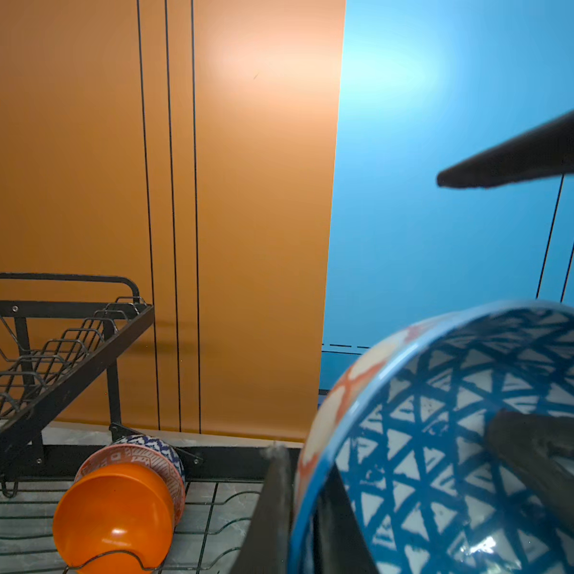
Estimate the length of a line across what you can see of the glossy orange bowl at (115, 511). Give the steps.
Real span ≈ 11.3 cm
Edges: (53, 518), (173, 518)
Span in the image = 173 - 53 = 120 px
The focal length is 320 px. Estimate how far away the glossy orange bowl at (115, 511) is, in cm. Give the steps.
Depth = focal length × real span / span in the image = 320 × 11.3 / 120 = 30.1 cm
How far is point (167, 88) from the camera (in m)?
0.45
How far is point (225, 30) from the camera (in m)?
0.43
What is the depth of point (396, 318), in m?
0.51
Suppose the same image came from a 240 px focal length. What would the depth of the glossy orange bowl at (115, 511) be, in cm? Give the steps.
Depth = focal length × real span / span in the image = 240 × 11.3 / 120 = 22.6 cm
